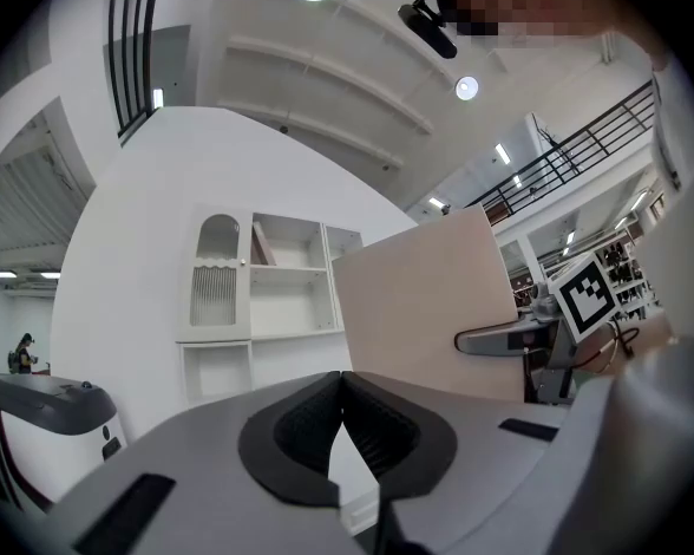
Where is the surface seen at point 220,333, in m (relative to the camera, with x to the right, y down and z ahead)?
(-0.458, 0.200, 0.544)

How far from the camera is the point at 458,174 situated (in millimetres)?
4483

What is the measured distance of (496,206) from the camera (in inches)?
177.62

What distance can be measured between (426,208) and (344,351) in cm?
588.7

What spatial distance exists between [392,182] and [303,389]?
587.9 cm

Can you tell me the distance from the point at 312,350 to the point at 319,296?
0.977 feet

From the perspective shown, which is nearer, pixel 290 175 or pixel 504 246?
pixel 290 175

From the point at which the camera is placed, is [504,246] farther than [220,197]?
Yes

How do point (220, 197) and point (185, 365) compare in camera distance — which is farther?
point (220, 197)

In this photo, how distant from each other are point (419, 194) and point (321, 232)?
16.251ft

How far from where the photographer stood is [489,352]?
0.157 m

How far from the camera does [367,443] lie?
76 millimetres

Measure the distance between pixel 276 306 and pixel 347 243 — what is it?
61.6cm

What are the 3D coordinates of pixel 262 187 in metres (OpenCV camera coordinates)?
(-0.597, -0.648, 1.127)

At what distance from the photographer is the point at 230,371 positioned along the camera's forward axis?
67.6 centimetres

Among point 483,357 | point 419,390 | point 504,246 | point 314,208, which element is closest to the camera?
point 419,390

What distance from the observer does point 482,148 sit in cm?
349.4

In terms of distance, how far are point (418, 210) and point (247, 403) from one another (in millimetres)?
6182

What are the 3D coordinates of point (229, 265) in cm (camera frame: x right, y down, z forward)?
(-47.7, -5.3, 64.6)

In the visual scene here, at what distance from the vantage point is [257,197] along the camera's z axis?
1076mm

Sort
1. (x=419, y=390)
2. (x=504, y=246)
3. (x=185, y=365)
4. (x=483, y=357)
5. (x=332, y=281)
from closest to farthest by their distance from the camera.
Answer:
(x=419, y=390), (x=483, y=357), (x=185, y=365), (x=332, y=281), (x=504, y=246)

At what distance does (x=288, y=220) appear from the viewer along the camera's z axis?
2.961 feet

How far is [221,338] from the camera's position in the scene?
0.540 m
